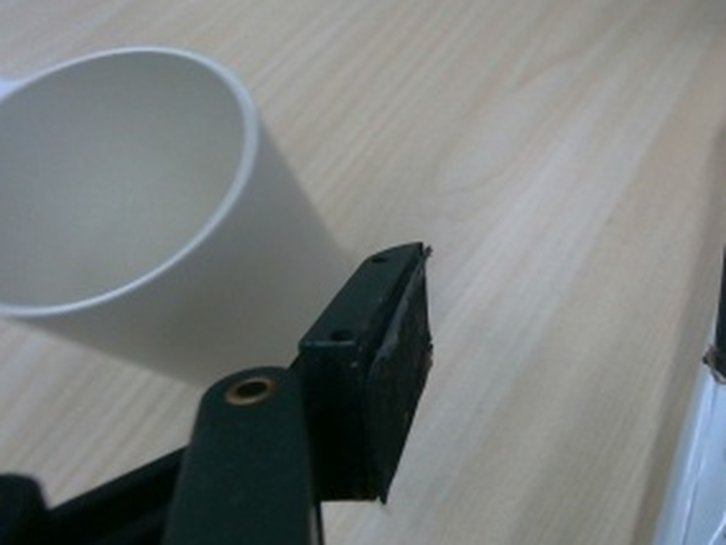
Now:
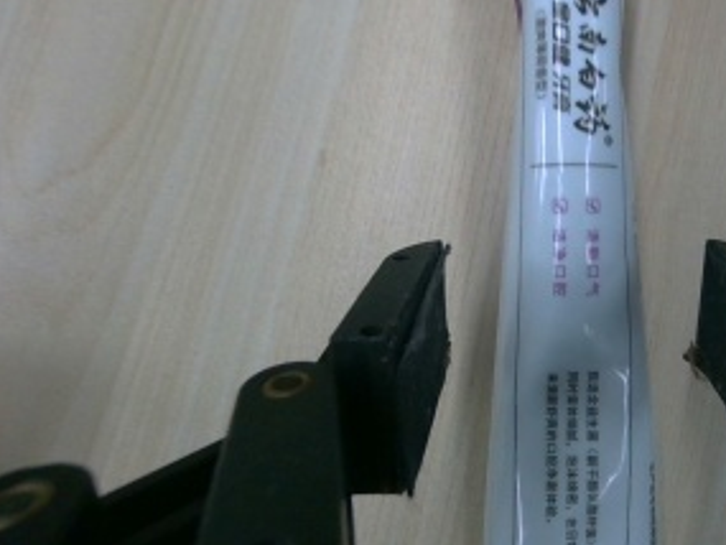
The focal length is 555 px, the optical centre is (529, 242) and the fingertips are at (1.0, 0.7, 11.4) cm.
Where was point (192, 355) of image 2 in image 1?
[502, 306]
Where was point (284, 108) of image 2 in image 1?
[592, 189]
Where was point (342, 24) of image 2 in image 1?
[637, 155]
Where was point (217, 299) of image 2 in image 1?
[526, 280]
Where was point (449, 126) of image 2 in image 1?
[690, 223]
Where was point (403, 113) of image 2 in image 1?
[664, 209]
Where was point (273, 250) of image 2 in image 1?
[567, 262]
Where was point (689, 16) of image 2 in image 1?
out of view
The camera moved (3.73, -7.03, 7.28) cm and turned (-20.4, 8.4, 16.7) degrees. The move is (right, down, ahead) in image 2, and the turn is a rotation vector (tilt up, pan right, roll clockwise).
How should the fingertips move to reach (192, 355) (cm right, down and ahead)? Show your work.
Match in image 1: (502, 306)
Lens distortion: small
Without the rotation = (502, 306) rotated by (20.4, -8.4, -16.7) degrees = (409, 125)
Disparity in y = 125 - 355 = -230 px
Pixels from centre = 125 - 242 = -117 px
Depth = (focal length · move down - pixels from centre · move ahead) / disparity = (555 · (-7.03) - (-117) · 7.28) / (-230) = (-3901.65 - (-851.76)) / (-230) = -3049.89 / (-230) = 13.3 cm
Right of the camera = (x - centre x) · depth / focal length = (192 - 529) · 13.3 / 555 = -8.1 cm
Down from the camera = (y - centre y) · depth / focal length = (355 - 242) · 13.3 / 555 = 2.7 cm
Offset = (right, down, depth) - fingertips = (-8.1, 2.7, 13.3) - (1.0, 0.7, 11.4) = (-9.1, 2.0, 1.9) cm
Between the fingers? no
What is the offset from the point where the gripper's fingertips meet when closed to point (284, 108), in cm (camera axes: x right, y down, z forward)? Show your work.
Match in image 1: (592, 189)
Lens distortion: small
Without the rotation = (592, 189) rotated by (20.4, -8.4, -16.7) degrees = (462, -30)
Disparity in x = 462 - 284 = 178 px
Pixels from centre = 462 - 529 = -67 px
Depth = (focal length · move right - pixels from centre · move ahead) / disparity = (555 · 3.73 - (-67) · 7.28) / 178 = (2070.15 - (-487.76)) / 178 = 2557.91 / 178 = 14.4 cm
Right of the camera = (x - centre x) · depth / focal length = (284 - 529) · 14.4 / 555 = -6.4 cm
Down from the camera = (y - centre y) · depth / focal length = (108 - 242) · 14.4 / 555 = -3.5 cm
Offset = (right, down, depth) - fingertips = (-6.4, -3.5, 14.4) - (1.0, 0.7, 11.4) = (-7.4, -4.2, 3.0) cm
Between the fingers? no
